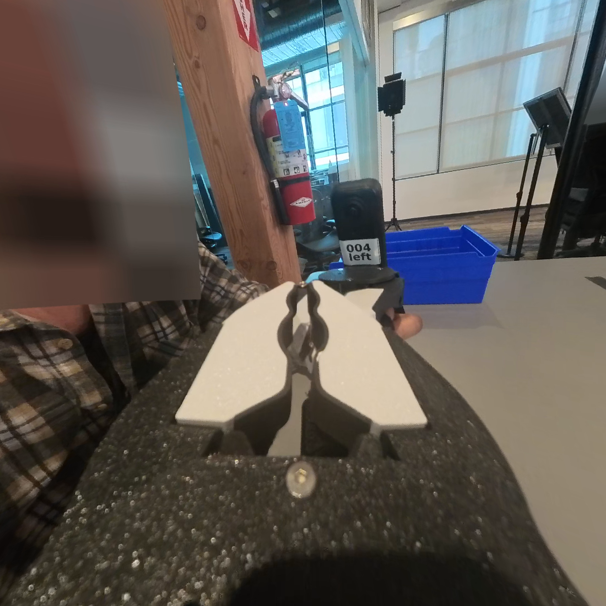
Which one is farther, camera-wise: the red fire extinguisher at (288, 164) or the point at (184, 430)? the red fire extinguisher at (288, 164)
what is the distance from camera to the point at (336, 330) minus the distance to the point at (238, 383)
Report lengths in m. 0.02 metres
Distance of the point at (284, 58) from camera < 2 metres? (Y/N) N
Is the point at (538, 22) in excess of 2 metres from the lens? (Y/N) Y
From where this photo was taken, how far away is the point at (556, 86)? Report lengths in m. 3.55 metres
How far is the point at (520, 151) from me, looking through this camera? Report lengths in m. 3.96 metres
